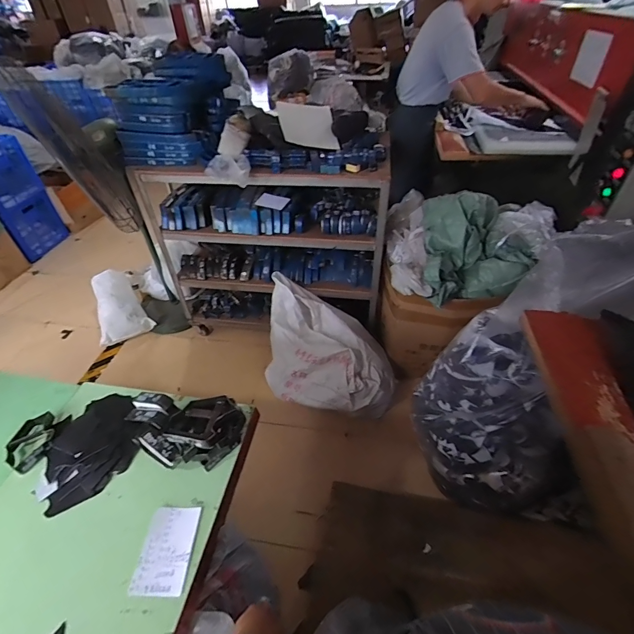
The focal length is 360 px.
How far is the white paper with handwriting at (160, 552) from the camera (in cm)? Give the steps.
Edge pixels: (175, 507), (154, 597)
True size ≈ 18.9 cm
Size in pixels = √((175 - 154)² + (597 - 507)²) = 92 px
Distance from the camera = focal length × true size / size in pixels = 360 × 18.9 / 92 = 74.0 cm
